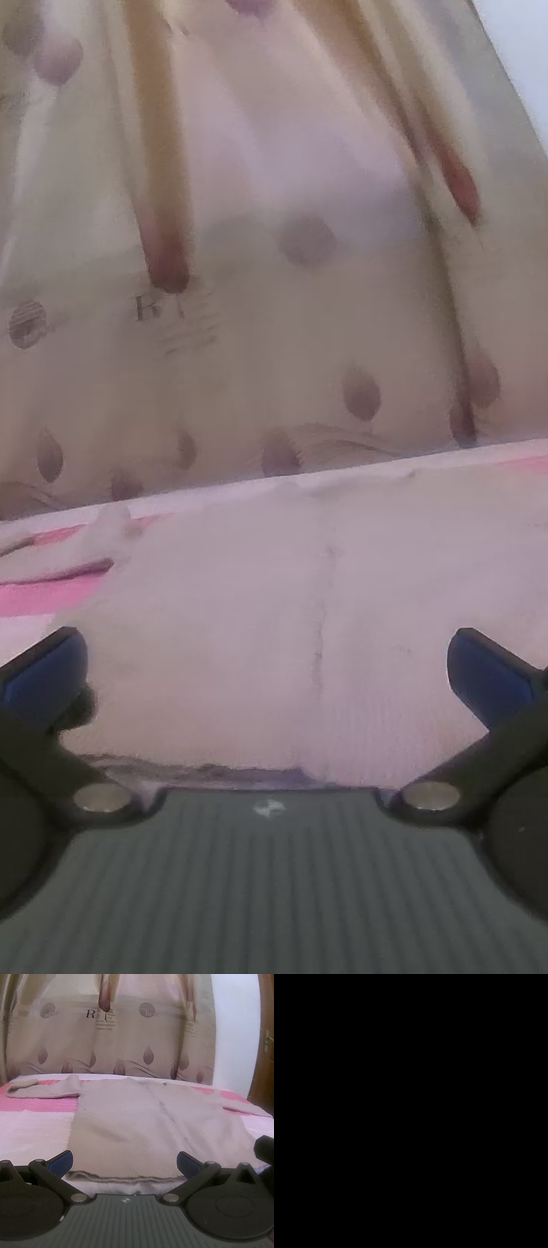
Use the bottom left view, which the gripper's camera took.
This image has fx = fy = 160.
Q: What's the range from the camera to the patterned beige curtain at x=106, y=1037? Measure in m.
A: Around 0.636 m.
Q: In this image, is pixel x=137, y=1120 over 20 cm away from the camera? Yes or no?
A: Yes.
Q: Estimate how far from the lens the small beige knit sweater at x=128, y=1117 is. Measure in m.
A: Around 0.353 m.
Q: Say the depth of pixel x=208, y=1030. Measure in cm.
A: Around 69.1 cm.
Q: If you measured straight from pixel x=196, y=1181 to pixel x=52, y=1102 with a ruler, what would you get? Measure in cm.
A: Around 42.9 cm.
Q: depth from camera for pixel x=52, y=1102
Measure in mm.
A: Around 402 mm.
